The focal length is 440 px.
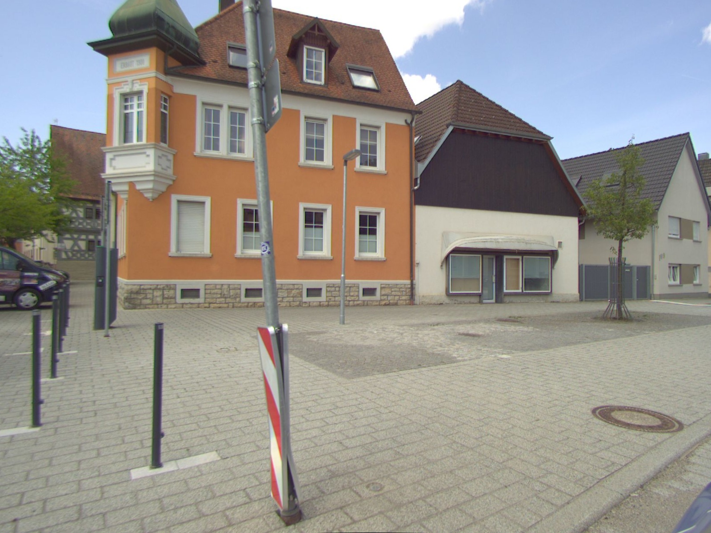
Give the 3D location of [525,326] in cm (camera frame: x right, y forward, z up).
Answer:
(414, 1064, -141)

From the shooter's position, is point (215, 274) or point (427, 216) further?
point (427, 216)

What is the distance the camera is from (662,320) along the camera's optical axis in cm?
1209

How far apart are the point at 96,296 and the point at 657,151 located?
2879 centimetres

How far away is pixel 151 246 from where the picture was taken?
1477 cm

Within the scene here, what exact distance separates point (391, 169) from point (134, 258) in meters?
9.77

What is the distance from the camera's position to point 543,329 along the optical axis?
1003cm

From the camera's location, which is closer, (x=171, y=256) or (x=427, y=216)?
(x=171, y=256)

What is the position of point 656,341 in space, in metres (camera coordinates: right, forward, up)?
(5.95, 8.51, -1.42)

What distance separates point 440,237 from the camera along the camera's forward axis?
18.3 m

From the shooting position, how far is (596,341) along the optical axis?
329 inches

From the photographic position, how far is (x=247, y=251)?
1598 centimetres

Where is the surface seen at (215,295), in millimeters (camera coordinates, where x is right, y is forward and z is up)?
(-4801, 15338, -938)

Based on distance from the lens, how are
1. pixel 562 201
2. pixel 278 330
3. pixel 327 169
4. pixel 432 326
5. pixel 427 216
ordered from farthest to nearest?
pixel 562 201 → pixel 427 216 → pixel 327 169 → pixel 432 326 → pixel 278 330

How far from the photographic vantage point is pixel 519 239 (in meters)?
18.7

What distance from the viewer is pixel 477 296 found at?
1877 cm

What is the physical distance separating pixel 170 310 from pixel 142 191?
389 centimetres

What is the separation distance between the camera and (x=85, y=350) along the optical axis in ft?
25.1

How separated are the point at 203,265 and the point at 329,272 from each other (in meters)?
4.44

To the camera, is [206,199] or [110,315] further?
[206,199]

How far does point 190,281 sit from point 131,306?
6.32 feet

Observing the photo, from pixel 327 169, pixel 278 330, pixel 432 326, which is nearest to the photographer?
pixel 278 330

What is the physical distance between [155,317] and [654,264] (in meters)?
23.9
